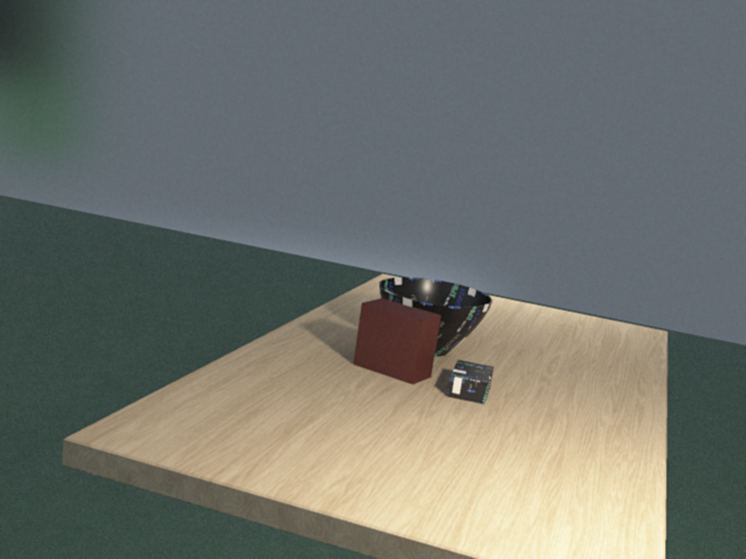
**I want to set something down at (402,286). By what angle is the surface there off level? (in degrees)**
72

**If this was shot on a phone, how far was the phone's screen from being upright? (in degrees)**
12

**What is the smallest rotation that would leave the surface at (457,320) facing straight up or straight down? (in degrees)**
67

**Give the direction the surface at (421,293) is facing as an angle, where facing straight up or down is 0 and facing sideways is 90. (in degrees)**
66

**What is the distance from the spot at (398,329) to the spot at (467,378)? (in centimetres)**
11.1

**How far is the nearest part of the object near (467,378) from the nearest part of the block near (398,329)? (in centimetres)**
3.0

